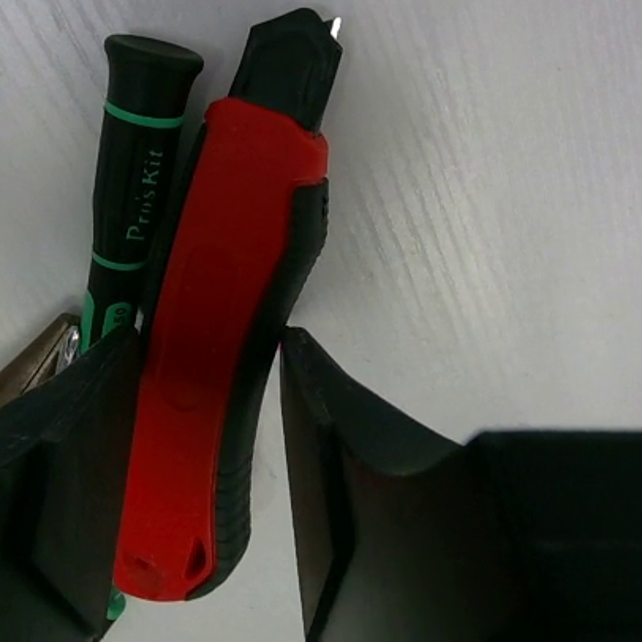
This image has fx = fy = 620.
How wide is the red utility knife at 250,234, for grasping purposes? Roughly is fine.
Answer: 0.03 m
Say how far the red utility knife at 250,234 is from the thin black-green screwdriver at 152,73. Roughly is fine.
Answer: 0.04 m
